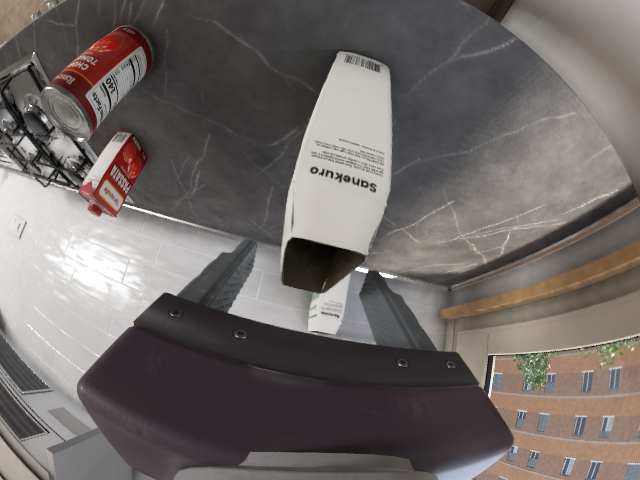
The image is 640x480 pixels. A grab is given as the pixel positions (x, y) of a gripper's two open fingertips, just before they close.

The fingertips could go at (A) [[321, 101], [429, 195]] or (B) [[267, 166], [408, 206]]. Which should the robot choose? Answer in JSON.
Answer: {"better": "B", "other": "misses"}

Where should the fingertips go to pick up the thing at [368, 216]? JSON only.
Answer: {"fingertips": [[280, 150], [389, 213]]}

